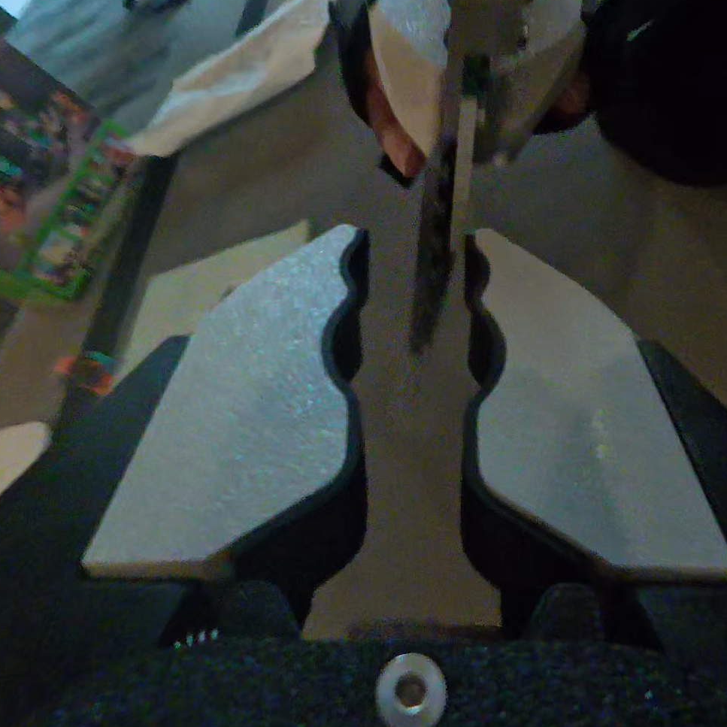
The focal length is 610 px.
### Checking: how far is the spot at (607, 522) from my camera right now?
0.068 metres.

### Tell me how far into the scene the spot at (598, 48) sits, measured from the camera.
0.173 metres.

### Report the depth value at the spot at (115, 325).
0.549 metres.

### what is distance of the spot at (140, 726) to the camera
0.053 metres.

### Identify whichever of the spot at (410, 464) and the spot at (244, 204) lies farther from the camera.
The spot at (244, 204).

